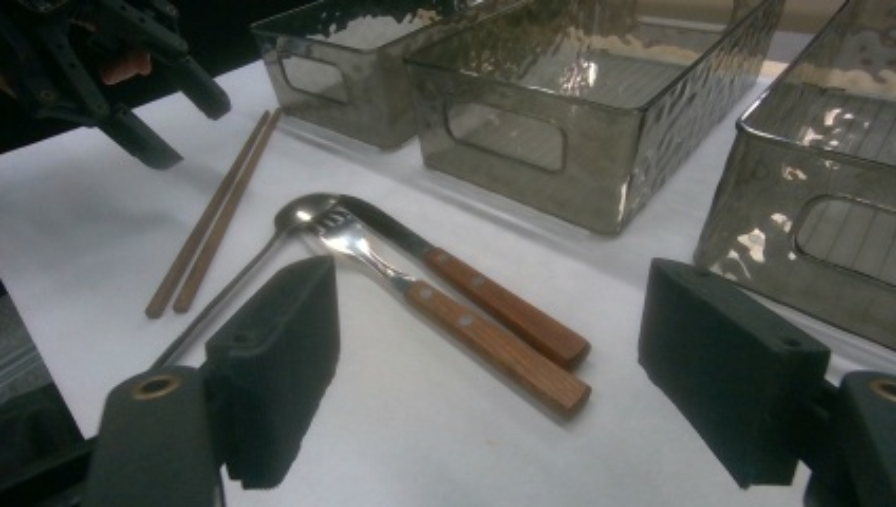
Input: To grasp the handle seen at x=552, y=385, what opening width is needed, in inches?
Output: 0.6 in.
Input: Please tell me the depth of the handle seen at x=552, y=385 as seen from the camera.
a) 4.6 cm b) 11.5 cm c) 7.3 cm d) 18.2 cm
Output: d) 18.2 cm
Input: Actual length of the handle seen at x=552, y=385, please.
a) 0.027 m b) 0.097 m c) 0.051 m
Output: b) 0.097 m
